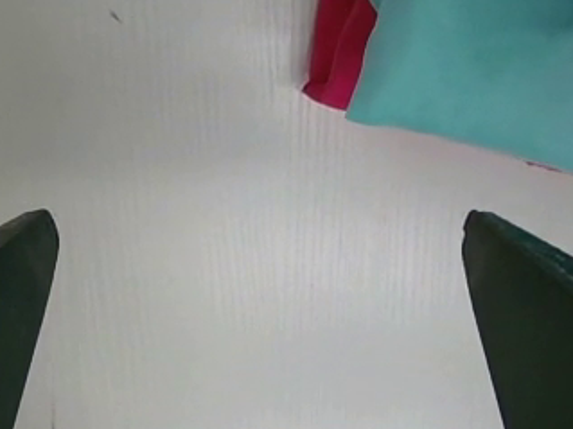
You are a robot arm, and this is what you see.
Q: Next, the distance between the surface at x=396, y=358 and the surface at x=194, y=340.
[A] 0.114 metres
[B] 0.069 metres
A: A
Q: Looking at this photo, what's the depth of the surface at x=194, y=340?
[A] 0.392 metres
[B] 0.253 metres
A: A
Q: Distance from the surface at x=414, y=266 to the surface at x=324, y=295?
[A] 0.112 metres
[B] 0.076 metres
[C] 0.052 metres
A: C
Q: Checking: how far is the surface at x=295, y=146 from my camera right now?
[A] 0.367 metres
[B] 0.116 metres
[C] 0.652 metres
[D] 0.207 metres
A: A
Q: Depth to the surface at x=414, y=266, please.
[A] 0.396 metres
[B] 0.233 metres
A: A
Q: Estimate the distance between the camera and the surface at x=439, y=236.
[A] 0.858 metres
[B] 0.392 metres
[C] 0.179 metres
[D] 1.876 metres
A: B
